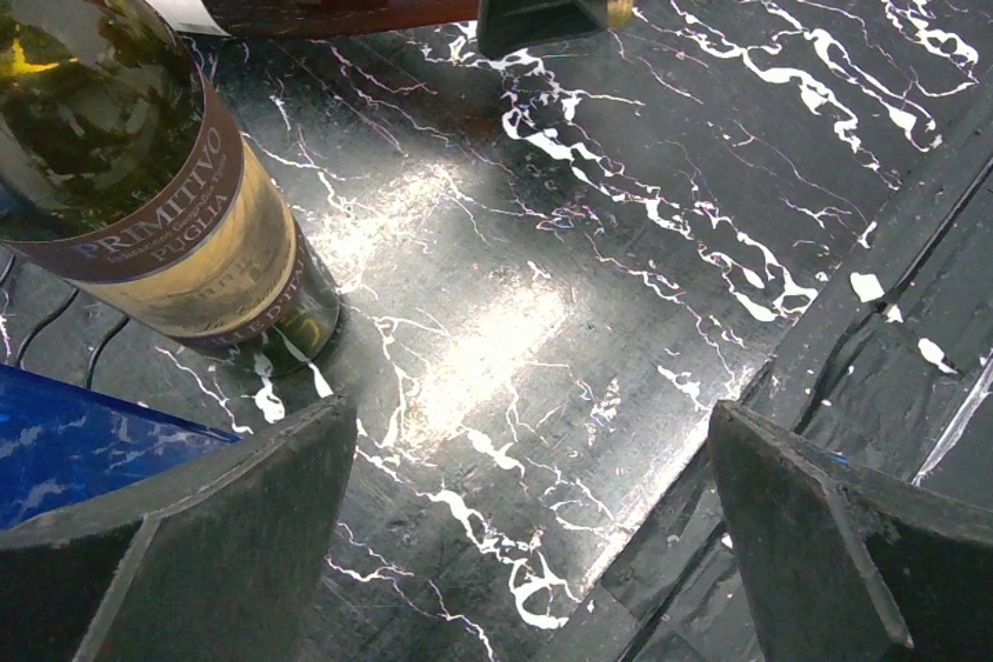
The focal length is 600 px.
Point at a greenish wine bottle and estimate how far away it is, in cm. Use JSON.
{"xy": [122, 189], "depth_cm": 15.0}
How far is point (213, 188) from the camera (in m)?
0.175
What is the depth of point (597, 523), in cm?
30.7
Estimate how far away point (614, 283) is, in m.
0.344
